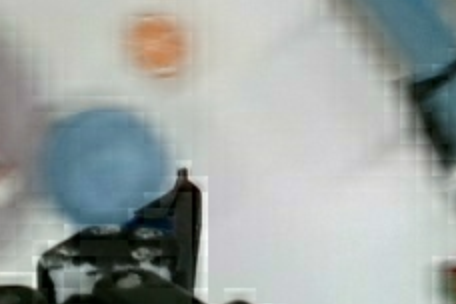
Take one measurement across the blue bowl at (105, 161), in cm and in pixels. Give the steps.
Real size ≈ 9.4 cm
Opposite edges: (58, 200), (145, 127)
Size in the image = √((145 - 58)² + (200 - 127)²) = 114 px
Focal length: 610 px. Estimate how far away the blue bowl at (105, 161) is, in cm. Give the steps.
Depth = focal length × real size / size in the image = 610 × 9.4 / 114 = 50.3 cm
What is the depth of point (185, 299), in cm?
9.8
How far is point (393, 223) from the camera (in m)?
0.519
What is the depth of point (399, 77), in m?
0.517
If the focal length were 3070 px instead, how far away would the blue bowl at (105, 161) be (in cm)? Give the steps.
Depth = focal length × real size / size in the image = 3070 × 9.4 / 114 = 253.1 cm
